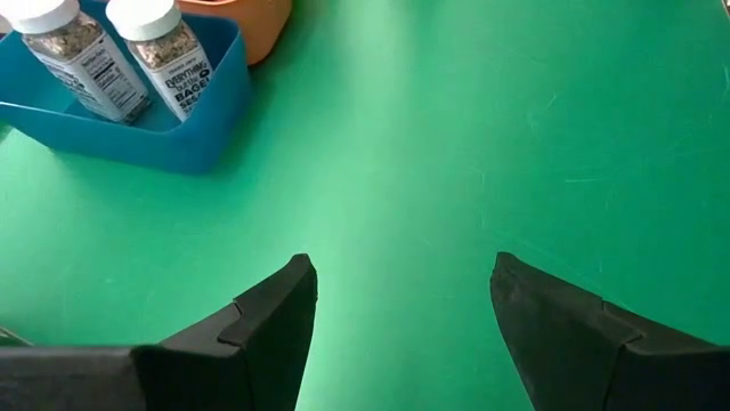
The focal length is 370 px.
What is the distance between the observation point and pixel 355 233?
29.3 centimetres

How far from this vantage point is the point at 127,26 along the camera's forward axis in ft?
0.81

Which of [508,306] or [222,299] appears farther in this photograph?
[222,299]

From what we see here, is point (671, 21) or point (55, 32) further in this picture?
point (671, 21)

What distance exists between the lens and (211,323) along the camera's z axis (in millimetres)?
65

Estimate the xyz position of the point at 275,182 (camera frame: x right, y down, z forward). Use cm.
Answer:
(-7.9, -2.3, 31.5)

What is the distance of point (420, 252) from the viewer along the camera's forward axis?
11.21 inches

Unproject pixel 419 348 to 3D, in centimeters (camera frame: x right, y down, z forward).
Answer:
(3.5, 9.6, 25.2)

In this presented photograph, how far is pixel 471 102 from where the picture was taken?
1.173 ft

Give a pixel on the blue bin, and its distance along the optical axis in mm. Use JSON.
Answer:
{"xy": [137, 142], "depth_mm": 272}

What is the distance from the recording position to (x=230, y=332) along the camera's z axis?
0.06 meters

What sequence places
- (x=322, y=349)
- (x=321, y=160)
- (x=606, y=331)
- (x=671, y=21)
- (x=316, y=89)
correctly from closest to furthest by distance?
(x=606, y=331) < (x=322, y=349) < (x=321, y=160) < (x=316, y=89) < (x=671, y=21)

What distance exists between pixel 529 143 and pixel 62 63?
1.260ft

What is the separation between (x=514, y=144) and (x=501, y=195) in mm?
58

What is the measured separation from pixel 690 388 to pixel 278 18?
413 mm

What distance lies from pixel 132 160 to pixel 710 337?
45.9 centimetres

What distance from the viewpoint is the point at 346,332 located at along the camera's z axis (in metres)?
0.26

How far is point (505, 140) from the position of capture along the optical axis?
13.21 inches
